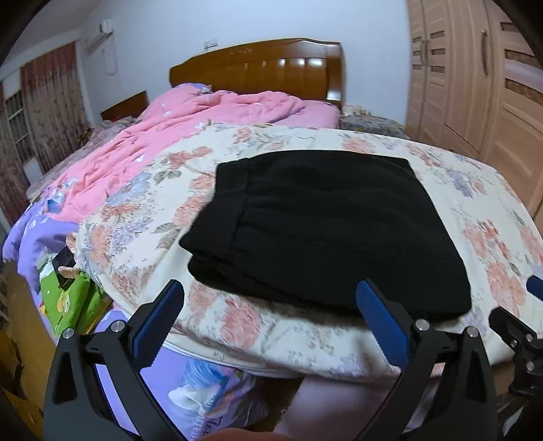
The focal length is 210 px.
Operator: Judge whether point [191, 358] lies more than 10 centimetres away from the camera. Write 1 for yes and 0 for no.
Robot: 1
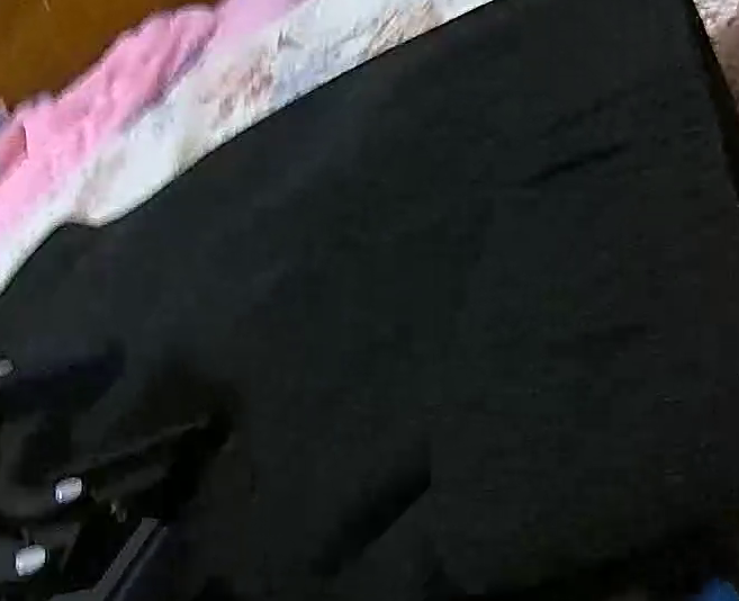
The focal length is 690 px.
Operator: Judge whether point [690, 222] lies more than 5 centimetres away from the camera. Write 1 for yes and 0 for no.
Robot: 1
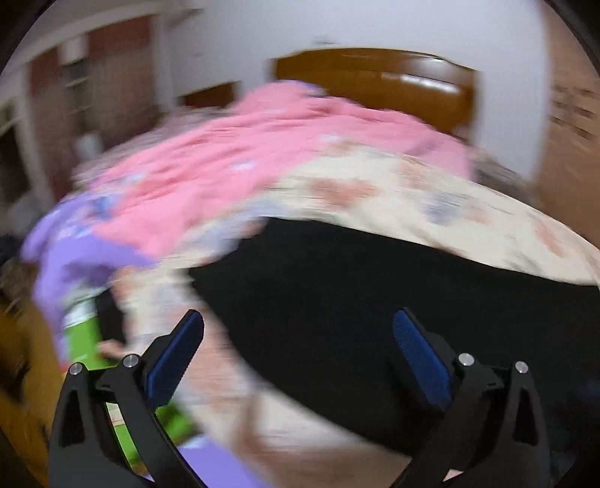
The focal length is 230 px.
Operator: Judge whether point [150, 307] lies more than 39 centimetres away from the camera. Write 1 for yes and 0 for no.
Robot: 0
